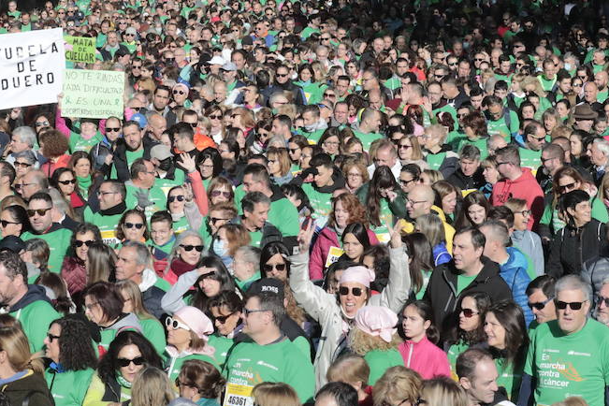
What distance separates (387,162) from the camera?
12.2 meters

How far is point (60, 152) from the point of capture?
45.3ft

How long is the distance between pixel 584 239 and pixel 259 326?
3493 mm

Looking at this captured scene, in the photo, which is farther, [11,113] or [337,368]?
[11,113]

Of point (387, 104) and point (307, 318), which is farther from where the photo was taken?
point (387, 104)

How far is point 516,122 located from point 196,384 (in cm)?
906

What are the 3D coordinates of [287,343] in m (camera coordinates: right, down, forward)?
(-0.08, 0.65, 7.54)

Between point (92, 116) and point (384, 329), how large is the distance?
8.34 m

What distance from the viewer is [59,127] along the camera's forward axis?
1626 cm

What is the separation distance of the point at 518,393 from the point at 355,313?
884mm

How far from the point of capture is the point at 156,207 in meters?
12.0

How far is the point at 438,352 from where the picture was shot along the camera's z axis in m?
7.71

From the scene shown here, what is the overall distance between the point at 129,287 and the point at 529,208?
14.1ft

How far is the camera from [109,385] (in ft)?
23.8

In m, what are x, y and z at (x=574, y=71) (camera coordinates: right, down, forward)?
(3.28, -1.59, 19.44)

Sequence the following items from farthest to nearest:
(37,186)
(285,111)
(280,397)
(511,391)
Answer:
(285,111) > (37,186) > (511,391) > (280,397)

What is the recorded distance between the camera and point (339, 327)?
27.5 ft

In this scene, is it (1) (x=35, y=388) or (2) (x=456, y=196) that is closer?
(1) (x=35, y=388)

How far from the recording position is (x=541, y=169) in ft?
43.0

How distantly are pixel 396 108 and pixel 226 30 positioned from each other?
1148cm

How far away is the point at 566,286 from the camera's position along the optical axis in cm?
754

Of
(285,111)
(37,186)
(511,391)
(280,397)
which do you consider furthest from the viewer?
(285,111)

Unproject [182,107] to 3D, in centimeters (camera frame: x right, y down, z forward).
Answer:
(-123, -97, 1630)
